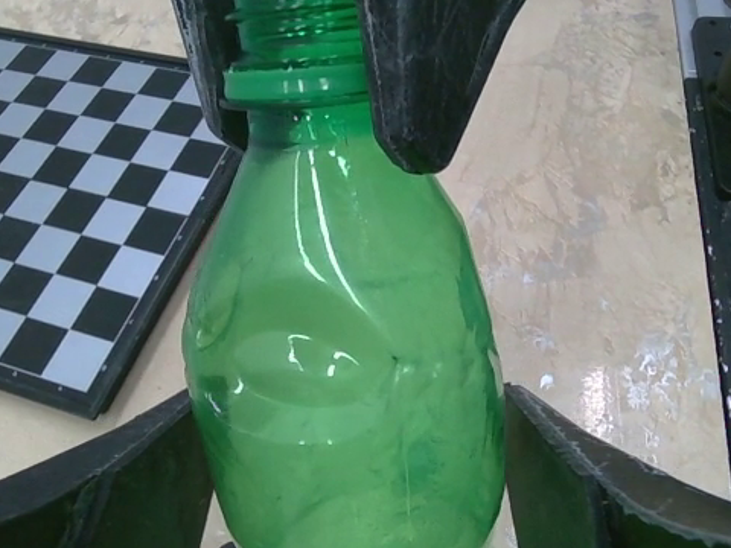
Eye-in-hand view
Query: Figure out whether the spot at pixel x=303, y=75 or the spot at pixel x=529, y=474 is nearer the camera.
Result: spot at pixel x=303, y=75
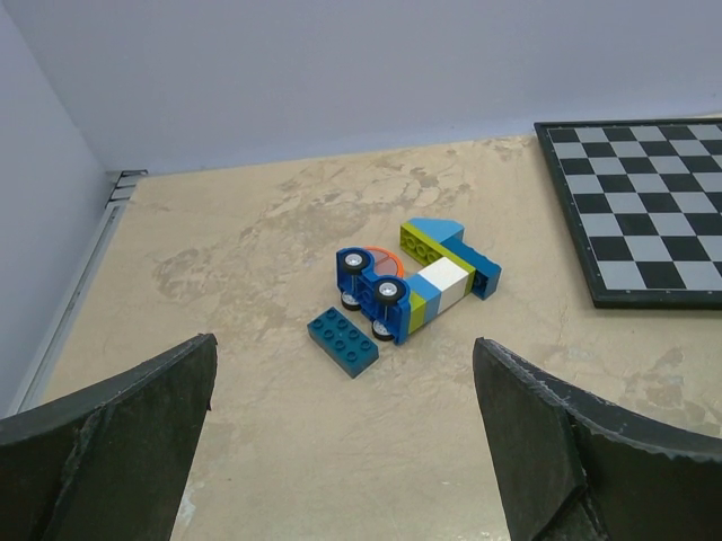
Query: Figure out whether the spot at pixel x=78, y=102 or the spot at pixel x=663, y=441 is nearer the camera.
Result: spot at pixel x=663, y=441
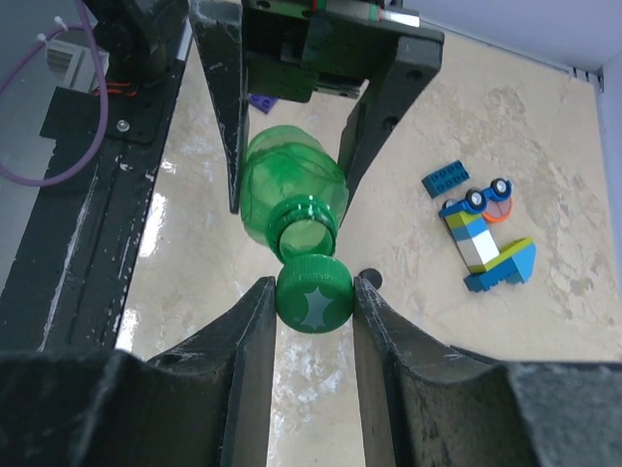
Query: Figure out whether the spot at pixel x=179, y=227 or the spot at pixel x=479, y=81 is nearer the camera.
Result: spot at pixel x=179, y=227
